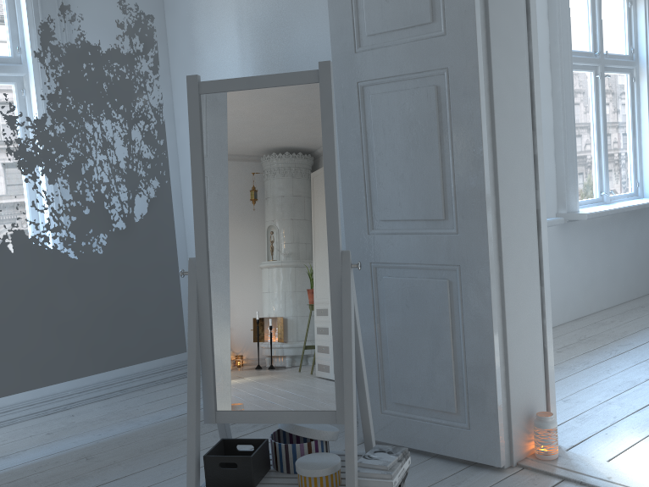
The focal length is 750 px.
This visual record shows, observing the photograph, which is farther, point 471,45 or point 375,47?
point 375,47

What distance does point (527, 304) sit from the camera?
282cm

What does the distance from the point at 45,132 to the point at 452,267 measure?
6.38 feet

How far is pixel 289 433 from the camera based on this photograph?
8.64 ft

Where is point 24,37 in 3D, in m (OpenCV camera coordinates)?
(-1.54, -1.06, 3.94)

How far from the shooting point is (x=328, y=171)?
2352mm

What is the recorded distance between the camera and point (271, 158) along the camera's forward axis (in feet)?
7.92

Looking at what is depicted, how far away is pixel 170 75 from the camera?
440 centimetres

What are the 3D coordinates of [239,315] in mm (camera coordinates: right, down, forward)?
(-275, 233, 2451)

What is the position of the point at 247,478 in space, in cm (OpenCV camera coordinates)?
(-24, 74, 238)

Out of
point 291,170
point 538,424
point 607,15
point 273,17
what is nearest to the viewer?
point 291,170

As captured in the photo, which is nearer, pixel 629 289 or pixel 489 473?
pixel 489 473

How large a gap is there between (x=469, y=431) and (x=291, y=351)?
2.77ft

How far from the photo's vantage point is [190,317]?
2466 mm

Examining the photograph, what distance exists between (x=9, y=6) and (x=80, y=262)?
1.44m

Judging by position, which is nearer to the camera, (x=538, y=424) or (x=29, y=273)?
(x=538, y=424)

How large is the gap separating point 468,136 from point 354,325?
31.8 inches

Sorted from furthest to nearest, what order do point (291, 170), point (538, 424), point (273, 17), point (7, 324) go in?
point (273, 17) > point (7, 324) > point (538, 424) > point (291, 170)

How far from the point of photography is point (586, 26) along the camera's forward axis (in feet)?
17.3

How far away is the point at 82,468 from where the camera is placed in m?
3.16

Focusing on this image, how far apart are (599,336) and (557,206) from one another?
91cm

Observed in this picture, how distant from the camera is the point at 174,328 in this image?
12.7 feet

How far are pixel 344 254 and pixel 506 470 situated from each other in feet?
3.59
